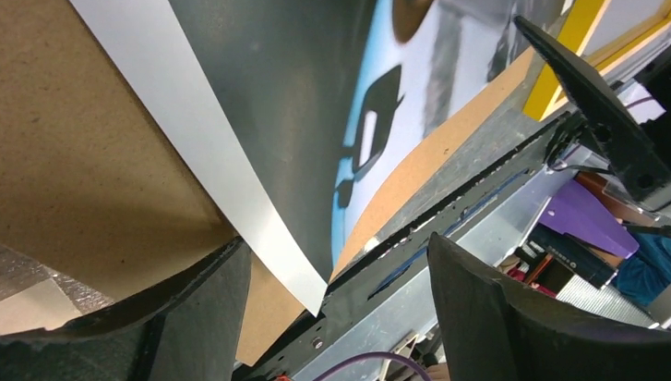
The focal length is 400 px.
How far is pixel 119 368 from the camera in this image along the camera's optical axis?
61 mm

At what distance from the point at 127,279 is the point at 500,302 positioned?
107 millimetres

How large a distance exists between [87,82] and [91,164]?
0.066ft

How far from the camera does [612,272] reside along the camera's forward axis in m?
0.955

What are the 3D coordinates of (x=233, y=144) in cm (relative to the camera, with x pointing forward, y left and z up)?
(12.5, 3.2, 1.4)

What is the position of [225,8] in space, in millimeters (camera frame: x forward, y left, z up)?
(98, 27, 44)

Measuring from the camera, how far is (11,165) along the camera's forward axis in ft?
0.268

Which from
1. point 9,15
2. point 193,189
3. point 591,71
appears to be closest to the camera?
point 9,15

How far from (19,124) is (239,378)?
10.69 inches

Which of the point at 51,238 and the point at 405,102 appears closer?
the point at 51,238

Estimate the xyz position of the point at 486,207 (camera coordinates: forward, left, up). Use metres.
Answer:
(0.521, -0.200, -0.023)

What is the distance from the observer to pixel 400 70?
177 millimetres

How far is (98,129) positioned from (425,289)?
0.552 metres

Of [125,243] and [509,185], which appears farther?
[509,185]

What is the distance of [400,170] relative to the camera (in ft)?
0.805

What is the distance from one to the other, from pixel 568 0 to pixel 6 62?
13.42 inches

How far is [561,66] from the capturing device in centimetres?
21.9

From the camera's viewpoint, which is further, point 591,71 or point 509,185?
point 509,185

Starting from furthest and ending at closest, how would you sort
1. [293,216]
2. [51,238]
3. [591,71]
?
[591,71], [293,216], [51,238]

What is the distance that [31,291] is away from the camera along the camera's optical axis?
0.372 feet

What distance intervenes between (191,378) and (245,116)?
2.85 inches

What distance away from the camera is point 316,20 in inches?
4.85

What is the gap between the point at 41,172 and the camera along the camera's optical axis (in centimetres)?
8.7
